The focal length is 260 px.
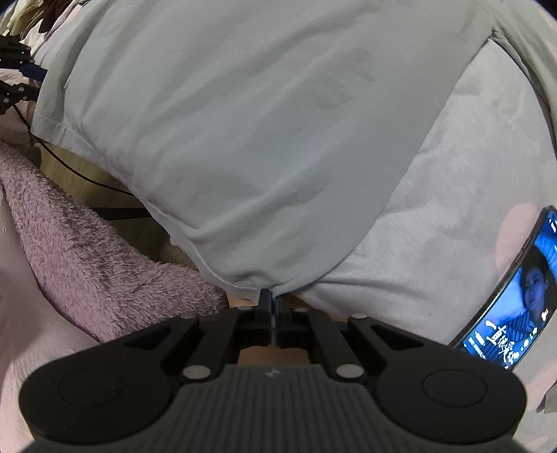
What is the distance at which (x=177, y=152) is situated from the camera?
0.525ft

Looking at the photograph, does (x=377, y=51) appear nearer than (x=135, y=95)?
Yes

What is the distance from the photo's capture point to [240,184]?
0.154 m

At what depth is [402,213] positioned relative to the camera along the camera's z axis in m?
0.142

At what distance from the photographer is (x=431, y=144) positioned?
138mm

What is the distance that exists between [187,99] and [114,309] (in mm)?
200

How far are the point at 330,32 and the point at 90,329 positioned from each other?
13.11 inches

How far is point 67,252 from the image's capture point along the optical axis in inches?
8.25

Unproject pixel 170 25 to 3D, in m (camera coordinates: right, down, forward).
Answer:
(-0.091, -0.183, 0.160)

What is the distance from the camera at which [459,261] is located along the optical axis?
135mm

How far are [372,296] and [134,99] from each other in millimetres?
221

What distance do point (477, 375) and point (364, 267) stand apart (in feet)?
0.336

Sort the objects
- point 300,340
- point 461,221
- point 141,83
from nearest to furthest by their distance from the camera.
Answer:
point 300,340 < point 461,221 < point 141,83

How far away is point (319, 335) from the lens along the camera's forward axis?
0.078 metres

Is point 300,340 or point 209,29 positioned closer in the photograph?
point 300,340

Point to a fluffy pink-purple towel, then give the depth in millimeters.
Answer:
(87, 251), 225 millimeters

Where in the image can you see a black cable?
(80, 175)

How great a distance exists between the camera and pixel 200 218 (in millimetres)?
164

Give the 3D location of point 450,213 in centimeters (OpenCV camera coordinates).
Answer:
(11.0, -1.4, 13.6)

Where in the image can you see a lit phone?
(519, 300)
